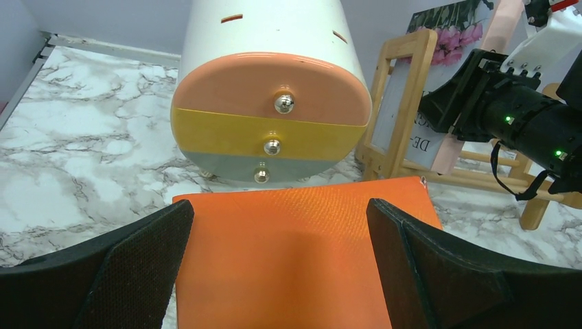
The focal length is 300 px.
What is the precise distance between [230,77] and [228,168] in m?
0.169

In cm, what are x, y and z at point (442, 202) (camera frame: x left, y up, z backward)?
(-27.7, -6.4, -55.2)

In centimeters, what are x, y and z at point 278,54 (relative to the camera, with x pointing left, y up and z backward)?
(1.4, 10.2, -26.4)

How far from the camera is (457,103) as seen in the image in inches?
13.44

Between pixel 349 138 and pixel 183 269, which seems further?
pixel 349 138

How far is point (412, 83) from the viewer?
39.2cm

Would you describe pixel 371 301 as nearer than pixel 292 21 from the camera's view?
Yes

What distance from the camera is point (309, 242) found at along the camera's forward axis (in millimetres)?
175

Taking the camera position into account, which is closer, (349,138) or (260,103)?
(260,103)

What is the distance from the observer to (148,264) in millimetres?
102

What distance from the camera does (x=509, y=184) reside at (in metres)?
0.539

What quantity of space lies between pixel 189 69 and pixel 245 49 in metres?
0.061

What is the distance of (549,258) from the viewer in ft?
1.799

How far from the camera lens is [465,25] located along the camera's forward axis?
13.58 inches

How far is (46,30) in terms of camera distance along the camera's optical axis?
53.2cm

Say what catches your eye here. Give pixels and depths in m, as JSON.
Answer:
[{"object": "orange book", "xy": [303, 234], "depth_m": 0.176}, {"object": "round drawer box", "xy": [271, 103], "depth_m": 0.307}]

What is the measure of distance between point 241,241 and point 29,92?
1.679ft

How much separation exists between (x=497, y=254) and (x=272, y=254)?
111 millimetres
